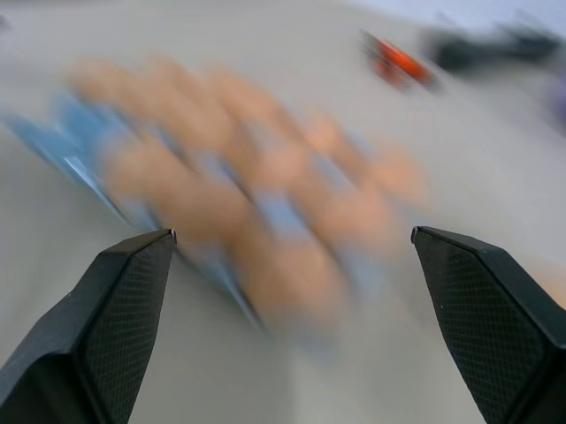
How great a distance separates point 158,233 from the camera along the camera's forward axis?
96mm

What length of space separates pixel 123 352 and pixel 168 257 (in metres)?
0.034

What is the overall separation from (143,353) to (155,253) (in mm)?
23

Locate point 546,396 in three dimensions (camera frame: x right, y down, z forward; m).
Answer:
(0.044, 0.031, 0.058)

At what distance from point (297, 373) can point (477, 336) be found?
4.22 inches

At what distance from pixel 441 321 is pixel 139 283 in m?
0.072

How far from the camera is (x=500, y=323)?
64 mm

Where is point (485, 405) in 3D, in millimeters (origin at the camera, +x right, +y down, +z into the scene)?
(41, 38, 68)

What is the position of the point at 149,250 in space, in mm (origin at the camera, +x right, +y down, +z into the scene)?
(-30, 9, 82)

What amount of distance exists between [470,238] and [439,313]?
20 millimetres

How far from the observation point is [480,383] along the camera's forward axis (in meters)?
0.070

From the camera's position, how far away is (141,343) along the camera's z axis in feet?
0.249

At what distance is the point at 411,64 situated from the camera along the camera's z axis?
44.4 cm

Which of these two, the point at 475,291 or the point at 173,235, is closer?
the point at 475,291

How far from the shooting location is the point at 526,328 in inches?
2.30

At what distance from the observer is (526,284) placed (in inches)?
2.60

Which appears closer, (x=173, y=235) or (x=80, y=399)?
(x=80, y=399)

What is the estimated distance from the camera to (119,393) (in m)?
0.066

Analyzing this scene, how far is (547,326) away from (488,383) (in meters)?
0.018

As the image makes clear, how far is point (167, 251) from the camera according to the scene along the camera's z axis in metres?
0.097

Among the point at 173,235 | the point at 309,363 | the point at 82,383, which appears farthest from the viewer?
the point at 309,363

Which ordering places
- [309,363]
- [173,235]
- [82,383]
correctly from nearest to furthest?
[82,383] < [173,235] < [309,363]
